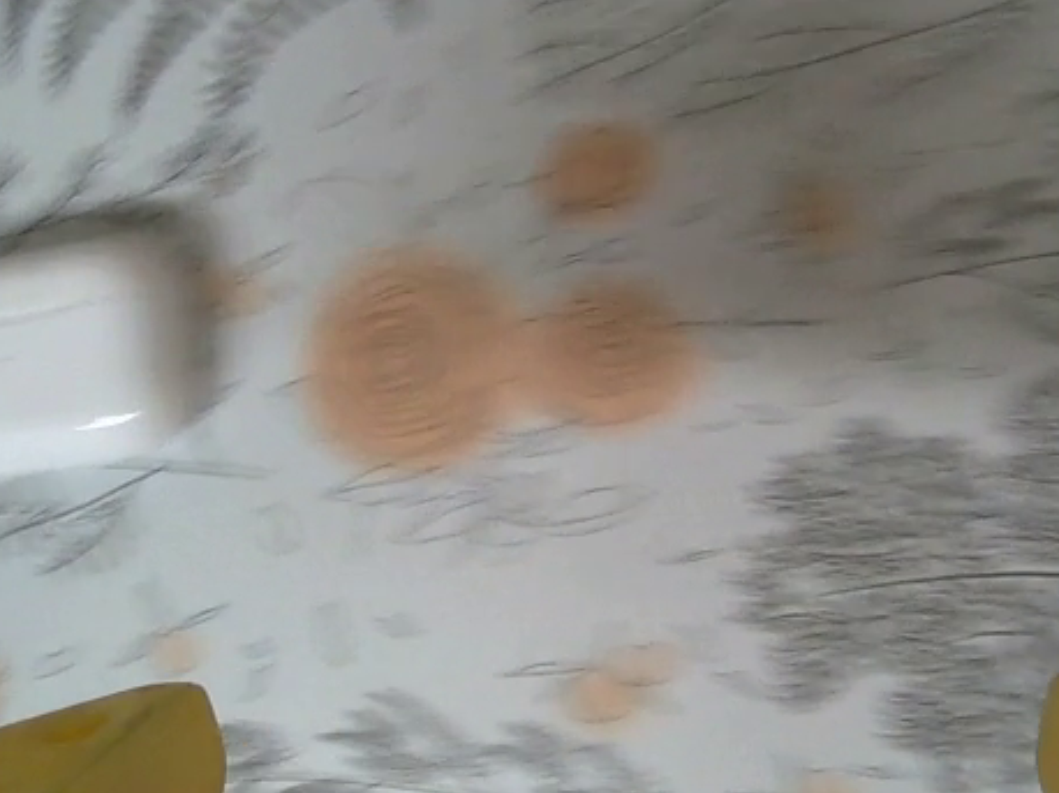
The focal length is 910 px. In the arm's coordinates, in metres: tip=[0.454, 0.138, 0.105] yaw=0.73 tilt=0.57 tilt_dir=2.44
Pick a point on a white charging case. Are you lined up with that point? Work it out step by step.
White charging case: at (40, 359)
Spot straight below the gripper: (663, 609)
Error right in the picture ≈ -0.125 m
Error up in the picture ≈ 0.052 m
Picture right, in the arm's axes = (cos(yaw), sin(yaw)) = (cos(0.73), sin(0.73)) = (0.745, 0.667)
Picture up, in the arm's axes = (-sin(yaw), cos(yaw)) = (-0.667, 0.745)
Move = error right × picture right + error up × picture up = -0.125 × (0.745, 0.667) + 0.052 × (-0.667, 0.745) = (-0.128, -0.045) m
Target = tip + move = (0.454, 0.138) + (-0.128, -0.045) = (0.326, 0.093) m
Distance to move = √((-0.128)² + (-0.045)²) = 0.136 m
Lined up (within 0.02 m)? 0.136 ≥ 0.02, so no
